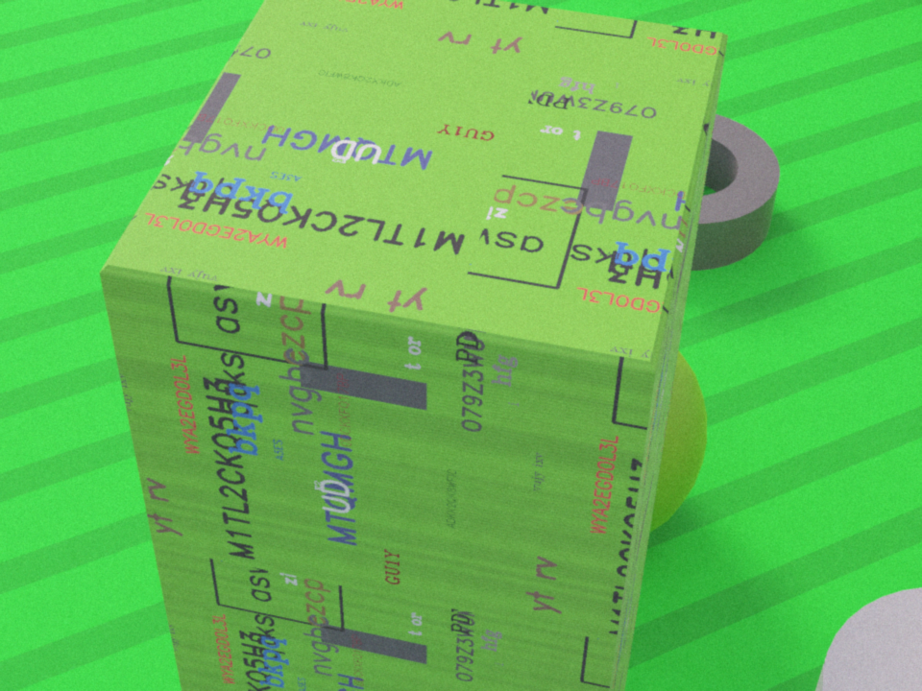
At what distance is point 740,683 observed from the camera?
0.38 metres

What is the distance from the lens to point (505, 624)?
0.21 m

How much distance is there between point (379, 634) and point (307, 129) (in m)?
0.07

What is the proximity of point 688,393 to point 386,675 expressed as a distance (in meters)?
0.17

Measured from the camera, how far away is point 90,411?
0.44 m

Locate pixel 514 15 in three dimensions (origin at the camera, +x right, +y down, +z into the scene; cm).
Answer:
(0.7, -4.6, 22.1)

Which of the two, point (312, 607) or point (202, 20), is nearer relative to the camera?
point (312, 607)

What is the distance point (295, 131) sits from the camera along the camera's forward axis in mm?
201

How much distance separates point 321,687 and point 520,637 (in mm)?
37

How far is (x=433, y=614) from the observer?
0.21 metres

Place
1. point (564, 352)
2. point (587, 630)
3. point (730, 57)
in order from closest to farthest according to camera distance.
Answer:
point (564, 352) < point (587, 630) < point (730, 57)

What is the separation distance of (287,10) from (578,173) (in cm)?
5.3

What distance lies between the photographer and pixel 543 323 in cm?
17.7

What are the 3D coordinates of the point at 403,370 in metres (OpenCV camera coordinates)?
(-0.007, 0.003, 0.182)

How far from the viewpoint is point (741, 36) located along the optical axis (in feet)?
1.89

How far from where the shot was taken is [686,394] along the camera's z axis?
381mm

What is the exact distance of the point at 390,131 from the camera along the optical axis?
0.20 metres

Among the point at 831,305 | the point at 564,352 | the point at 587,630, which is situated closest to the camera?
the point at 564,352

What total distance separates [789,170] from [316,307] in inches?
14.49

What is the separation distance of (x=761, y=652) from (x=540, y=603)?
0.19 m

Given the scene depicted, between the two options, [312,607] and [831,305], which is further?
[831,305]

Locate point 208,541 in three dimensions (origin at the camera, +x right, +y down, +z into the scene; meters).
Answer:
(-0.034, 0.027, 0.215)
